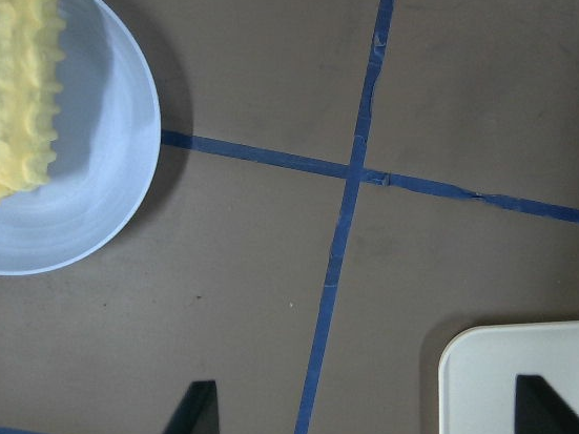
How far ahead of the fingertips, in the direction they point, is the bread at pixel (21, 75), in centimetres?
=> 13.4
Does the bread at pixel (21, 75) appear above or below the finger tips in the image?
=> above
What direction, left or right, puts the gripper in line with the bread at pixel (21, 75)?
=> left
